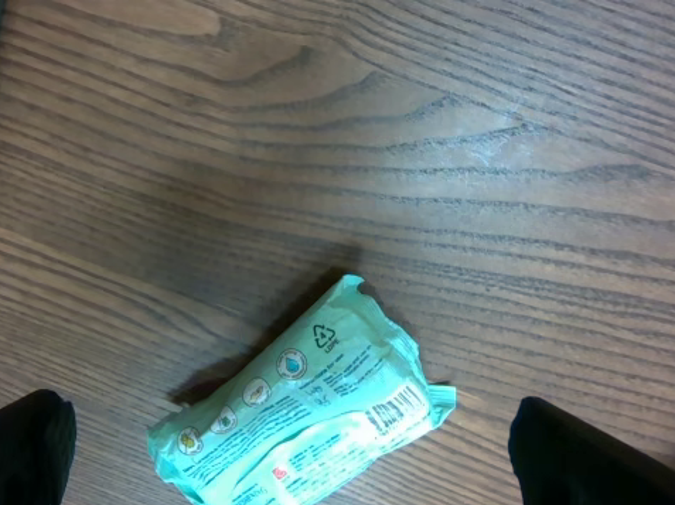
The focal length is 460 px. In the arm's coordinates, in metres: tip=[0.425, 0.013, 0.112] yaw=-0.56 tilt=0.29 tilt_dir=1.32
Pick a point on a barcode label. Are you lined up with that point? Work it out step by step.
Barcode label: at (399, 412)
Where the gripper would land: (308, 283)
Gap right in the image ~ 0.041 m
Gap up in the image ~ -0.051 m
Image right, in the arm's axes = (cos(yaw), sin(yaw)) = (cos(-0.56), sin(-0.56)) = (0.847, -0.531)
Image up, in the arm's axes = (-sin(yaw), cos(yaw)) = (0.531, 0.847)
Move = gap right * image right + gap up * image up = 0.041 * (0.847, -0.531) + (-0.051) * (0.531, 0.847) = (0.008, -0.065) m
New position = tip + move = (0.425, 0.013) + (0.008, -0.065) = (0.433, -0.052) m
Length of the move = sqrt(0.008**2 + (-0.065)**2) = 0.065 m
Lined up (within 0.02 m)? 0.065 >= 0.02, so no
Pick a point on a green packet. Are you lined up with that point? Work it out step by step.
Green packet: at (330, 401)
Where the gripper would land: (308, 283)
Gap right in the image ~ 0.012 m
Gap up in the image ~ -0.045 m
Image right, in the arm's axes = (cos(yaw), sin(yaw)) = (cos(-0.56), sin(-0.56)) = (0.847, -0.531)
Image up, in the arm's axes = (-sin(yaw), cos(yaw)) = (0.531, 0.847)
Move = gap right * image right + gap up * image up = 0.012 * (0.847, -0.531) + (-0.045) * (0.531, 0.847) = (-0.014, -0.044) m
New position = tip + move = (0.425, 0.013) + (-0.014, -0.044) = (0.411, -0.031) m
Length of the move = sqrt((-0.014)**2 + (-0.044)**2) = 0.046 m
Lined up (within 0.02 m)? 0.046 >= 0.02, so no
